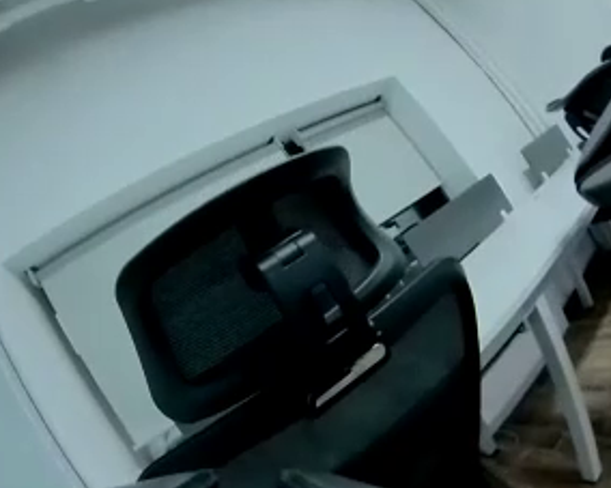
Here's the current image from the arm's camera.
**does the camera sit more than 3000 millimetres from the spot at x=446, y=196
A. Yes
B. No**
B. No

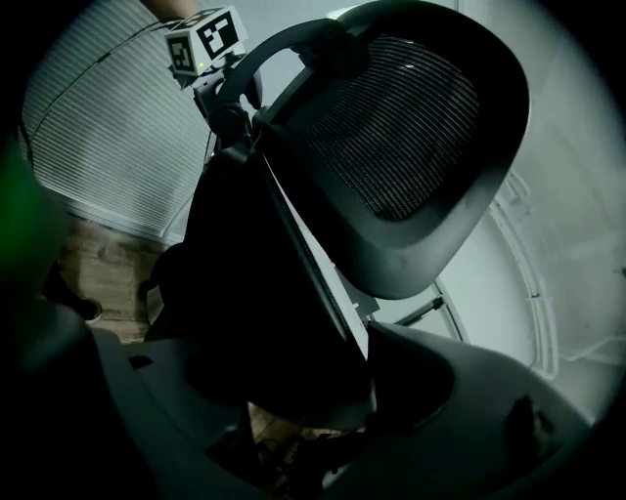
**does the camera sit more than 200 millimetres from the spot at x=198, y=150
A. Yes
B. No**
A. Yes

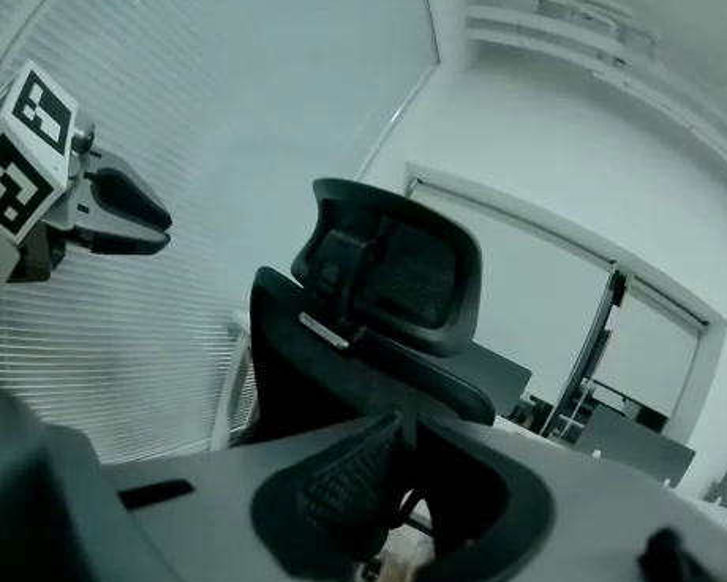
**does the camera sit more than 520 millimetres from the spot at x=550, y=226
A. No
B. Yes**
B. Yes

